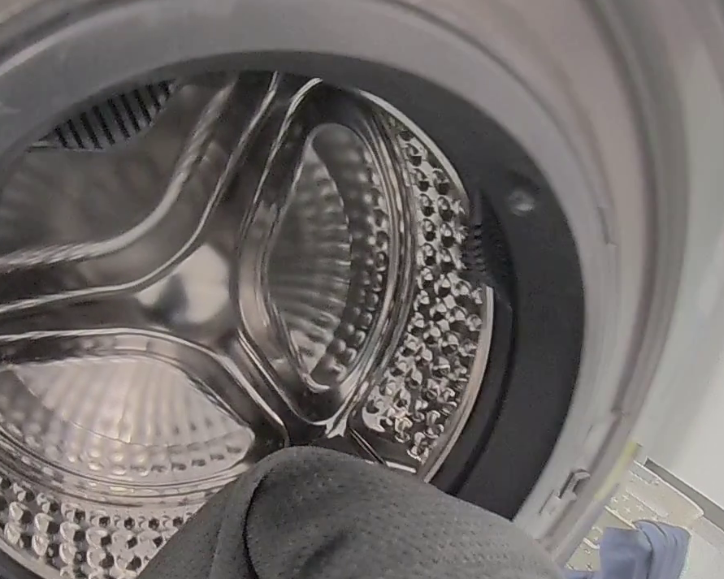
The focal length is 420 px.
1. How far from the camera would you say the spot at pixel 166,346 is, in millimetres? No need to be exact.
376 millimeters.
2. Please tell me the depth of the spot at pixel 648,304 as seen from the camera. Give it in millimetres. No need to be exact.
234 millimeters.
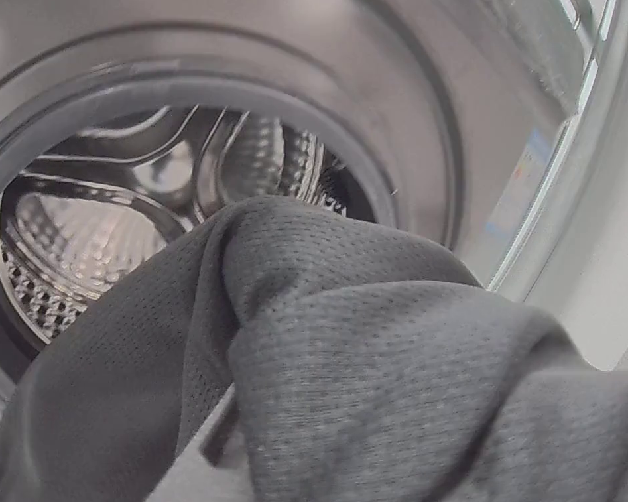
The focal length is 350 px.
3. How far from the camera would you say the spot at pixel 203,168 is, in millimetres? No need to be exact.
453 millimeters.
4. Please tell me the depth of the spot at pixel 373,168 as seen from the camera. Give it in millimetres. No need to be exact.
225 millimeters.
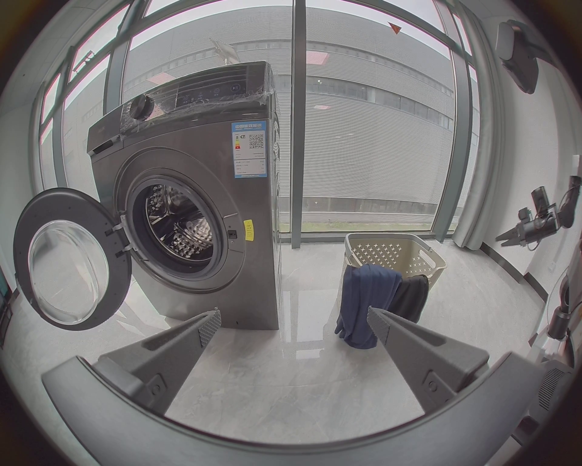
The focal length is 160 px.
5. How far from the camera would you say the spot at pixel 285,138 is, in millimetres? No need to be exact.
897 millimeters.
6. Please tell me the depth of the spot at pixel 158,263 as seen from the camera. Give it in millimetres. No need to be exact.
424 millimeters.
